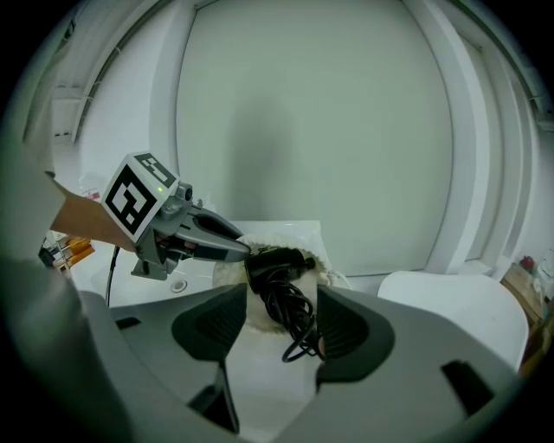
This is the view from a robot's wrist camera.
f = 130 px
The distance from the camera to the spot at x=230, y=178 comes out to 0.607 m.
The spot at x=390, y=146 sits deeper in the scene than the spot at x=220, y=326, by 0.365 m.
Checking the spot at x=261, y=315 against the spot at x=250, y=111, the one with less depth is the spot at x=261, y=315.
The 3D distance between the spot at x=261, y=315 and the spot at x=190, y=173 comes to 0.783 m.
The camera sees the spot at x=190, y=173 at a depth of 0.636 m.
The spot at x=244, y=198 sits 0.627 m from the camera.
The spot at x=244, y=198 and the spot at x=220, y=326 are 0.607 m apart.
